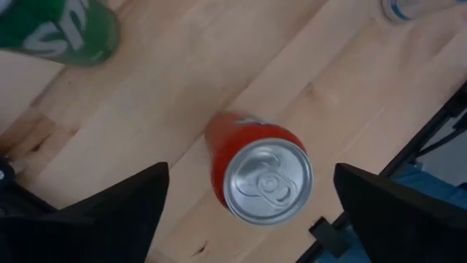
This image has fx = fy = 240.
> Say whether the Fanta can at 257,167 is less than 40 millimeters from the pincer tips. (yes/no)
Yes.
